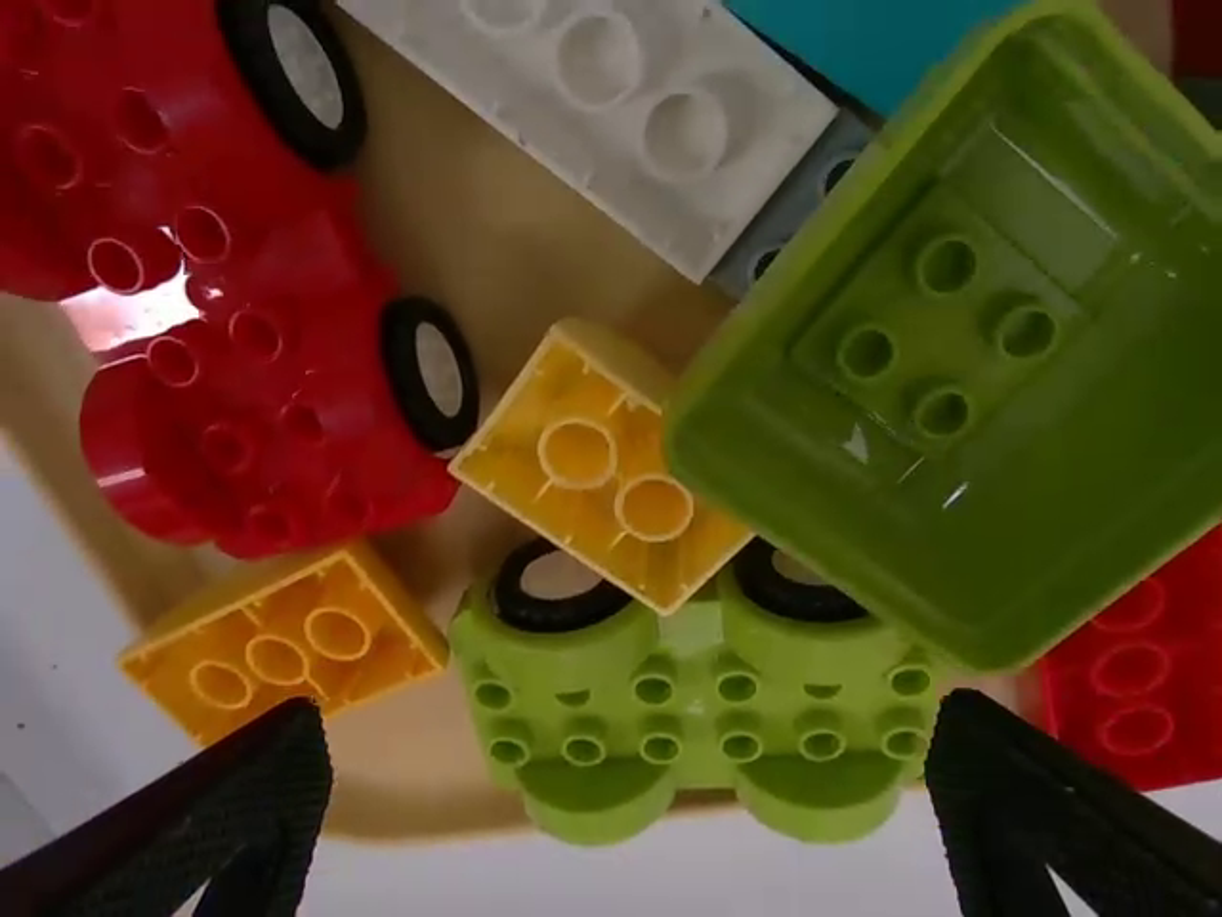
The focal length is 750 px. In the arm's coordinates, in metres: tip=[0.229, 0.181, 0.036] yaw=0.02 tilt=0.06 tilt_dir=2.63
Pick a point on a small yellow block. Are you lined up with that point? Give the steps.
Small yellow block: at (577, 459)
Going straight down, the gripper lands at: (642, 574)
Error right in the picture: about -0.011 m
Error up in the picture: about 0.020 m
Picture right, in the arm's axes = (cos(yaw), sin(yaw)) = (cos(0.02), sin(0.02)) = (1.000, 0.020)
Picture up, in the arm's axes = (-sin(yaw), cos(yaw)) = (-0.020, 1.000)
Move = error right * picture right + error up * picture up = -0.011 * (1.000, 0.020) + 0.020 * (-0.020, 1.000) = (-0.011, 0.020) m
Goal = tip + move = (0.229, 0.181) + (-0.011, 0.020) = (0.218, 0.201) m
Length of the move = sqrt((-0.011)^2 + 0.020^2) = 0.023 m
Lined up (within 0.02 m)? 0.023 >= 0.02, so no
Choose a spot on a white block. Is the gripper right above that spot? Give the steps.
White block: at (594, 96)
Going straight down, the gripper lands at: (642, 574)
Error right in the picture: about -0.007 m
Error up in the picture: about 0.075 m
Picture right, in the arm's axes = (cos(yaw), sin(yaw)) = (cos(0.02), sin(0.02)) = (1.000, 0.020)
Picture up, in the arm's axes = (-sin(yaw), cos(yaw)) = (-0.020, 1.000)
Move = error right * picture right + error up * picture up = -0.007 * (1.000, 0.020) + 0.075 * (-0.020, 1.000) = (-0.009, 0.075) m
Goal = tip + move = (0.229, 0.181) + (-0.009, 0.075) = (0.220, 0.256) m
Length of the move = sqrt((-0.009)^2 + 0.075^2) = 0.076 m
Lined up (within 0.02 m)? 0.076 >= 0.02, so no
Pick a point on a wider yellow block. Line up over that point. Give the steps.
Wider yellow block: at (293, 646)
Going straight down, the gripper lands at: (642, 574)
Error right in the picture: about -0.068 m
Error up in the picture: about -0.022 m
Picture right, in the arm's axes = (cos(yaw), sin(yaw)) = (cos(0.02), sin(0.02)) = (1.000, 0.020)
Picture up, in the arm's axes = (-sin(yaw), cos(yaw)) = (-0.020, 1.000)
Move = error right * picture right + error up * picture up = -0.068 * (1.000, 0.020) + (-0.022) * (-0.020, 1.000) = (-0.068, -0.023) m
Goal = tip + move = (0.229, 0.181) + (-0.068, -0.023) = (0.161, 0.158) m
Length of the move = sqrt((-0.068)^2 + (-0.023)^2) = 0.072 m
Lined up to begin with (within 0.02 m)? 0.072 >= 0.02, so no
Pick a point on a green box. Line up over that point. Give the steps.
Green box: at (917, 478)
Going straight down, the gripper lands at: (642, 574)
Error right in the picture: about 0.040 m
Error up in the picture: about 0.024 m
Picture right, in the arm's axes = (cos(yaw), sin(yaw)) = (cos(0.02), sin(0.02)) = (1.000, 0.020)
Picture up, in the arm's axes = (-sin(yaw), cos(yaw)) = (-0.020, 1.000)
Move = error right * picture right + error up * picture up = 0.040 * (1.000, 0.020) + 0.024 * (-0.020, 1.000) = (0.040, 0.025) m
Goal = tip + move = (0.229, 0.181) + (0.040, 0.025) = (0.269, 0.206) m
Length of the move = sqrt(0.040^2 + 0.025^2) = 0.047 m
Lined up to begin with (within 0.02 m)? 0.047 >= 0.02, so no
